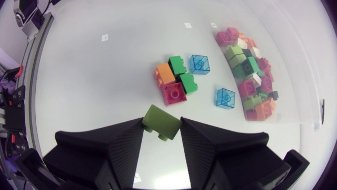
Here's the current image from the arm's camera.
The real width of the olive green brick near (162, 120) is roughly 1.9 cm.
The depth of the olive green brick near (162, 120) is 9.9 cm.
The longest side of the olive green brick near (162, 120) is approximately 3.1 cm.
